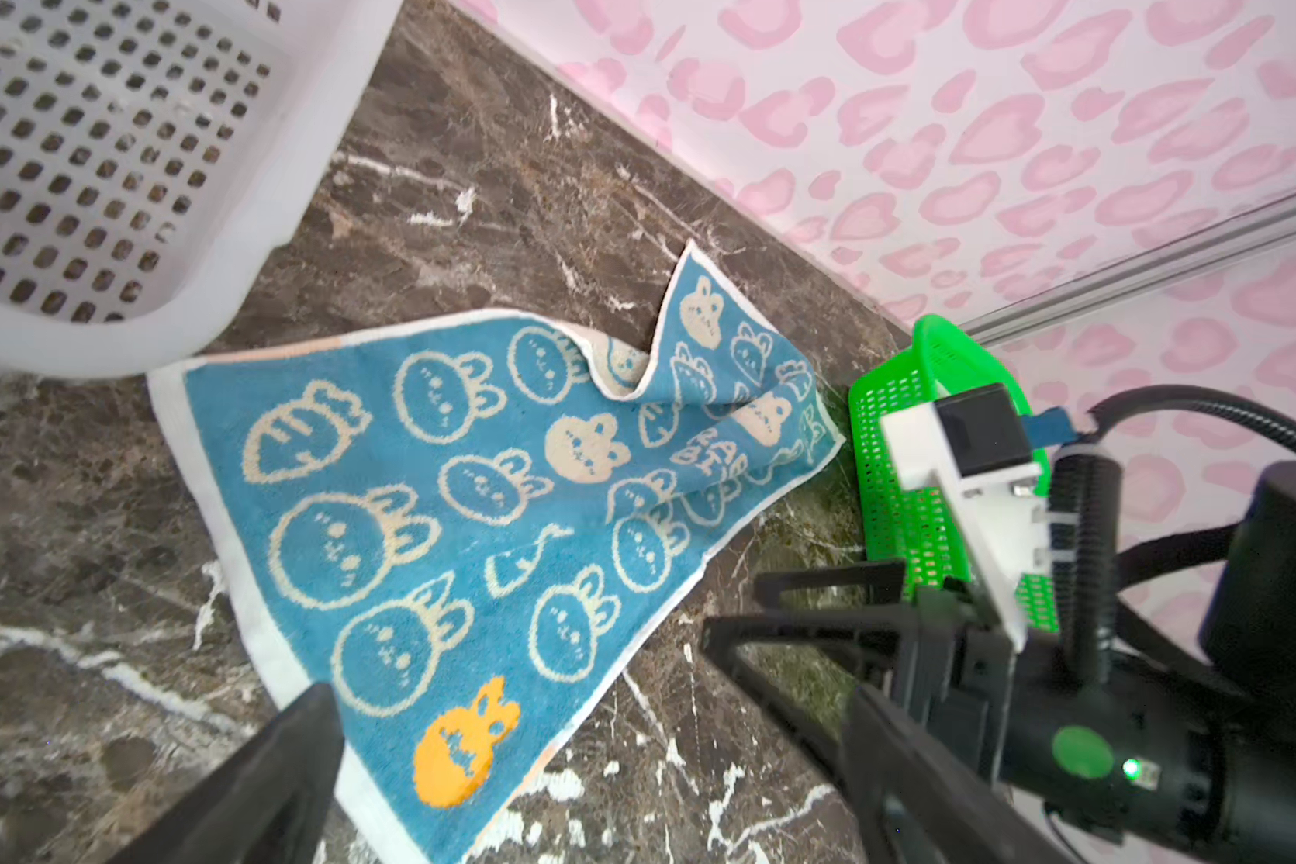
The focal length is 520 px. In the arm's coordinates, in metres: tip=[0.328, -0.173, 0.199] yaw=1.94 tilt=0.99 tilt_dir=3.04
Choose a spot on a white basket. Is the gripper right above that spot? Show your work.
White basket: pixel (105, 105)
Going straight down, the gripper lands at: (339, 672)
Error right in the image ≈ -0.138 m
Error up in the image ≈ 0.227 m
Image right, in the arm's axes = (cos(yaw), sin(yaw)) = (cos(1.94), sin(1.94)) = (-0.361, 0.933)
Image up, in the arm's axes = (-sin(yaw), cos(yaw)) = (-0.933, -0.361)
Move = error right × image right + error up × image up = -0.138 × (-0.361, 0.933) + 0.227 × (-0.933, -0.361) = (-0.162, -0.211) m
Target = tip + move = (0.328, -0.173) + (-0.162, -0.211) = (0.166, -0.384) m
Length of the move = √((-0.162)² + (-0.211)²) = 0.266 m
Lined up (within 0.02 m)? 0.266 ≥ 0.02, so no
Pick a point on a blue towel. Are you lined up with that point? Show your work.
Blue towel: pixel (473, 489)
Going straight down, the gripper lands at: (339, 672)
Error right in the image ≈ 0.057 m
Error up in the image ≈ 0.087 m
Image right, in the arm's axes = (cos(yaw), sin(yaw)) = (cos(1.94), sin(1.94)) = (-0.361, 0.933)
Image up, in the arm's axes = (-sin(yaw), cos(yaw)) = (-0.933, -0.361)
Move = error right × image right + error up × image up = 0.057 × (-0.361, 0.933) + 0.087 × (-0.933, -0.361) = (-0.102, 0.022) m
Target = tip + move = (0.328, -0.173) + (-0.102, 0.022) = (0.226, -0.151) m
Length of the move = √((-0.102)² + 0.022²) = 0.104 m
Lined up (within 0.02 m)? 0.104 ≥ 0.02, so no
